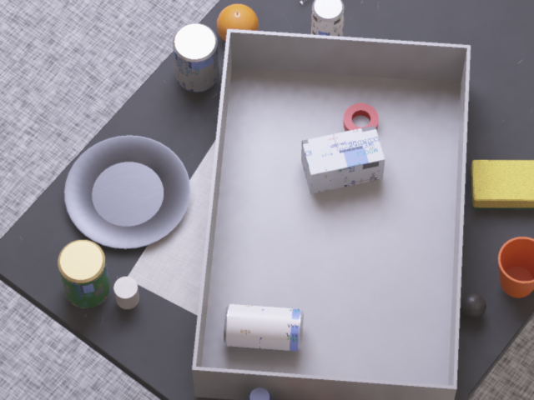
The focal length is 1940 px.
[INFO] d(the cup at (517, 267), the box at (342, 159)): 1 foot
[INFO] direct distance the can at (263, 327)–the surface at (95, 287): 1 foot
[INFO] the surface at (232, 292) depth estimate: 10 feet
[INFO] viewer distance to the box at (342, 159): 10 feet
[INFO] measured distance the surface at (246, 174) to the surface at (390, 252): 1 foot
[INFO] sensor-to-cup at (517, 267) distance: 10 feet
